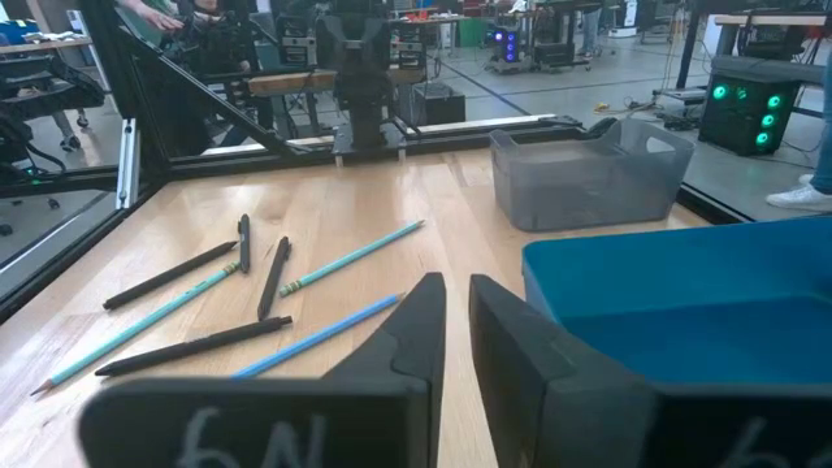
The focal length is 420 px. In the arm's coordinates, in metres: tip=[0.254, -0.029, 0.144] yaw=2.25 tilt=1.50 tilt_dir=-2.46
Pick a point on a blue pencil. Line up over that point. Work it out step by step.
Blue pencil: at (267, 363)
Spot straight below the gripper: below the picture
Gap right in the picture: about -0.133 m
Gap up in the picture: about 0.151 m
Picture right, in the arm's axes = (cos(yaw), sin(yaw)) = (cos(2.25), sin(2.25)) = (-0.628, 0.778)
Picture up, in the arm's axes = (-sin(yaw), cos(yaw)) = (-0.778, -0.628)
Move = gap right * picture right + gap up * picture up = -0.133 * (-0.628, 0.778) + 0.151 * (-0.778, -0.628) = (-0.034, -0.198) m
New position = tip + move = (0.254, -0.029) + (-0.034, -0.198) = (0.220, -0.227) m
Distance to move = sqrt((-0.034)^2 + (-0.198)^2) = 0.201 m
Lined up before the move (within 0.02 m)? 0.201 >= 0.02, so no
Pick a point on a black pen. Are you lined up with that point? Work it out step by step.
Black pen: at (284, 247)
Spot straight below the gripper: below the picture
Gap right in the picture: about -0.168 m
Gap up in the picture: about 0.324 m
Picture right, in the arm's axes = (cos(yaw), sin(yaw)) = (cos(2.25), sin(2.25)) = (-0.628, 0.778)
Picture up, in the arm's axes = (-sin(yaw), cos(yaw)) = (-0.778, -0.628)
Move = gap right * picture right + gap up * picture up = -0.168 * (-0.628, 0.778) + 0.324 * (-0.778, -0.628) = (-0.147, -0.334) m
New position = tip + move = (0.254, -0.029) + (-0.147, -0.334) = (0.107, -0.363) m
Distance to move = sqrt((-0.147)^2 + (-0.334)^2) = 0.365 m
Lined up (within 0.02 m)? 0.365 >= 0.02, so no
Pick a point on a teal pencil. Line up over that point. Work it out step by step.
Teal pencil: at (200, 287)
Spot straight below the gripper: below the picture
Gap right in the picture: about -0.232 m
Gap up in the picture: about 0.257 m
Picture right, in the arm's axes = (cos(yaw), sin(yaw)) = (cos(2.25), sin(2.25)) = (-0.628, 0.778)
Picture up, in the arm's axes = (-sin(yaw), cos(yaw)) = (-0.778, -0.628)
Move = gap right * picture right + gap up * picture up = -0.232 * (-0.628, 0.778) + 0.257 * (-0.778, -0.628) = (-0.054, -0.342) m
New position = tip + move = (0.254, -0.029) + (-0.054, -0.342) = (0.200, -0.371) m
Distance to move = sqrt((-0.054)^2 + (-0.342)^2) = 0.346 m
Lined up before the move (within 0.02 m)? 0.346 >= 0.02, so no
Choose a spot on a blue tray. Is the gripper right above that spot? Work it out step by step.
Blue tray: at (697, 303)
Spot straight below the gripper: below the picture
Gap right in the picture: about 0.201 m
Gap up in the picture: about 0.187 m
Picture right, in the arm's axes = (cos(yaw), sin(yaw)) = (cos(2.25), sin(2.25)) = (-0.628, 0.778)
Picture up, in the arm's axes = (-sin(yaw), cos(yaw)) = (-0.778, -0.628)
Move = gap right * picture right + gap up * picture up = 0.201 * (-0.628, 0.778) + 0.187 * (-0.778, -0.628) = (-0.272, 0.039) m
New position = tip + move = (0.254, -0.029) + (-0.272, 0.039) = (-0.018, 0.010) m
Distance to move = sqrt((-0.272)^2 + 0.039^2) = 0.275 m
Lined up (within 0.02 m)? 0.275 >= 0.02, so no
